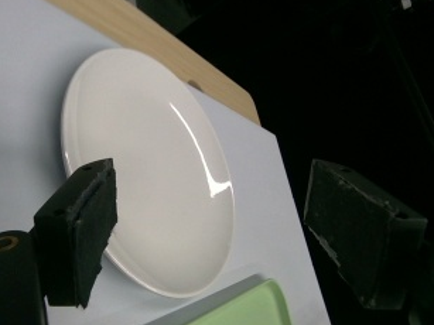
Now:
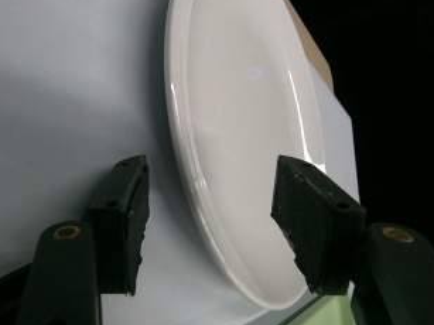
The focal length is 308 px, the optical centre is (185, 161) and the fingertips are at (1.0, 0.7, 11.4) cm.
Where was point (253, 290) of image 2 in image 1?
[157, 286]
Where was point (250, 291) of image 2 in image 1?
[158, 286]
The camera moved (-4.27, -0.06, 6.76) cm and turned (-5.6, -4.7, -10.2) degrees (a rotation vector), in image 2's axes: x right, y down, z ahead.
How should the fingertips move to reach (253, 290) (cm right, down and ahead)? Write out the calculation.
Same point in image 1: (157, 286)
Lens distortion: small
Corrected for the turn = (157, 286) rotated by (5.6, 4.7, 10.2) degrees = (165, 247)
Shift in x = 165 - 253 = -88 px
Pixels from centre = 165 - 185 = -20 px
Depth = (focal length · move right - pixels from centre · move ahead) / shift = (308 · (-4.27) - (-20) · 6.76) / (-88) = (-1315.16 - (-135.2)) / (-88) = -1179.96 / (-88) = 13.4 cm
Right of the camera = (x - centre x) · depth / focal length = (253 - 185) · 13.4 / 308 = 3.0 cm
Down from the camera = (y - centre y) · depth / focal length = (290 - 161) · 13.4 / 308 = 5.6 cm
From the fingertips = (right, down, depth) - fingertips = (3.0, 5.6, 13.4) - (1.0, 0.7, 11.4) = (2.0, 4.9, 2.0) cm
Is that point where the fingertips would close? no
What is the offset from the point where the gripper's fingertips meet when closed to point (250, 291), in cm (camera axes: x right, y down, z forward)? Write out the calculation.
Same point in image 1: (158, 286)
Lens distortion: small
Corrected for the turn = (158, 286) rotated by (5.6, 4.7, 10.2) degrees = (165, 247)
Shift in x = 165 - 250 = -85 px
Pixels from centre = 165 - 185 = -20 px
Depth = (focal length · move right - pixels from centre · move ahead) / shift = (308 · (-4.27) - (-20) · 6.76) / (-85) = (-1315.16 - (-135.2)) / (-85) = -1179.96 / (-85) = 13.9 cm
Right of the camera = (x - centre x) · depth / focal length = (250 - 185) · 13.9 / 308 = 2.9 cm
Down from the camera = (y - centre y) · depth / focal length = (291 - 161) · 13.9 / 308 = 5.9 cm
From the fingertips = (right, down, depth) - fingertips = (2.9, 5.9, 13.9) - (1.0, 0.7, 11.4) = (1.9, 5.2, 2.5) cm
Is that point where the fingertips would close? no
